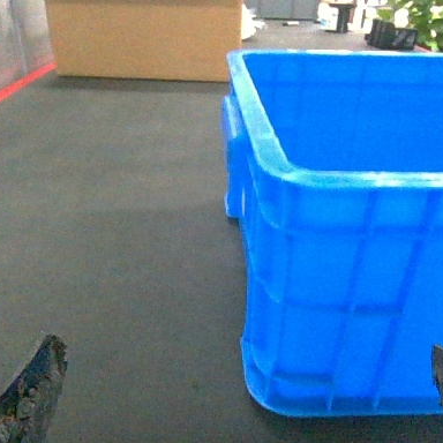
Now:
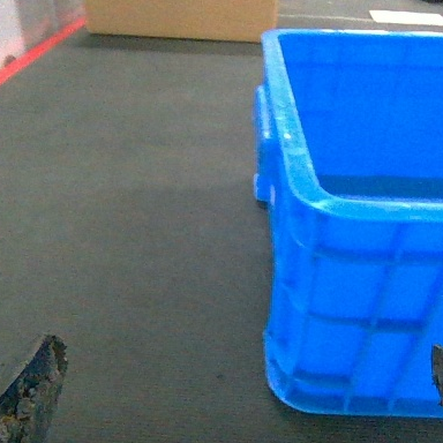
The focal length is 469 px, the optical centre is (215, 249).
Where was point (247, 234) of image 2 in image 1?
[220, 249]
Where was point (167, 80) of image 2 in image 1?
[136, 114]
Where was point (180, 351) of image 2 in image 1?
[154, 362]
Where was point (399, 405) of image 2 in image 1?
[384, 403]
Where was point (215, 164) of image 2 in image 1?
[185, 187]
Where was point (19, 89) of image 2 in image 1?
out of view
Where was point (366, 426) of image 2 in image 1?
[351, 428]
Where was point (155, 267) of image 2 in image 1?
[126, 282]
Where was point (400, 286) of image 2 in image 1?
[377, 266]
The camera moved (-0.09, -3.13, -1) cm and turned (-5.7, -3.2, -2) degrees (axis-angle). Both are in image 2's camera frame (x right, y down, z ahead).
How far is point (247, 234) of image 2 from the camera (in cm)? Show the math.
Same point in image 1: (220, 249)
Lens distortion: small
Without the rotation = (220, 249) rotated by (5.7, 3.2, 2) degrees = (247, 203)
Parallax in y = 203 - 234 = -31 px
Pixels from centre = 203 - 249 = -46 px
Depth = (focal length * move down - pixels from centre * move ahead) / parallax = (469 * (-3.13) - (-46) * (-1)) / (-31) = (-1467.97 - 46) / (-31) = -1513.97 / (-31) = 48.8 cm
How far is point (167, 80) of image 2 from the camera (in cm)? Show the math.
Same point in image 1: (136, 114)
Lens distortion: small
Without the rotation = (136, 114) rotated by (5.7, 3.2, 2) degrees = (166, 61)
Parallax in y = 61 - 80 = -19 px
Pixels from centre = 61 - 249 = -188 px
Depth = (focal length * move down - pixels from centre * move ahead) / parallax = (469 * (-3.13) - (-188) * (-1)) / (-19) = (-1467.97 - 188) / (-19) = -1655.97 / (-19) = 87.2 cm
